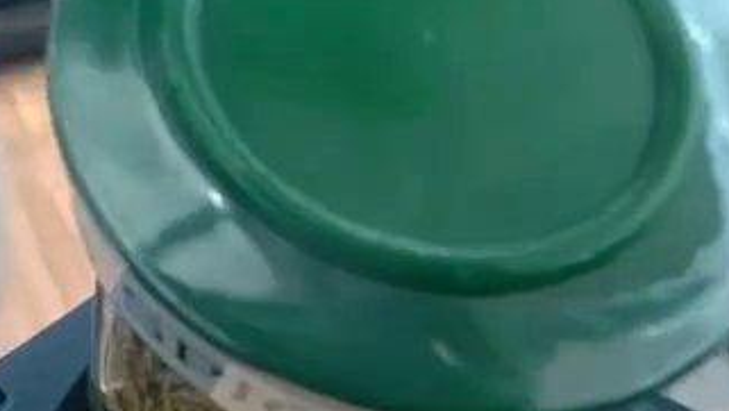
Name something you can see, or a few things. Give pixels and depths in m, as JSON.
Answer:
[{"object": "green lid", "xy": [416, 164], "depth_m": 0.058}]

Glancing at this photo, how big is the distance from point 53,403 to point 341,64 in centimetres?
4.1

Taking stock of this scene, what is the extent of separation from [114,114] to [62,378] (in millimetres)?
32

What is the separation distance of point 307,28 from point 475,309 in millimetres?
26

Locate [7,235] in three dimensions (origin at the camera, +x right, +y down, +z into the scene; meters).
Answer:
(-0.162, 0.014, 0.315)

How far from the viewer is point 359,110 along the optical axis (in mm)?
59

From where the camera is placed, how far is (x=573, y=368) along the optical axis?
53mm

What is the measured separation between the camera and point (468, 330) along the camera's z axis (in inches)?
2.07

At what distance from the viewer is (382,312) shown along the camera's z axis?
5.2 centimetres

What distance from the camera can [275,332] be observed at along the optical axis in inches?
1.97

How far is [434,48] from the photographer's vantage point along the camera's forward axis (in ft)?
0.21

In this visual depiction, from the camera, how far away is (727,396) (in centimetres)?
143.5

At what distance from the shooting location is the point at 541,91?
6.2 cm

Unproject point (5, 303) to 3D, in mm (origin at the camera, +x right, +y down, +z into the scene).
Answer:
(-151, 42, 291)
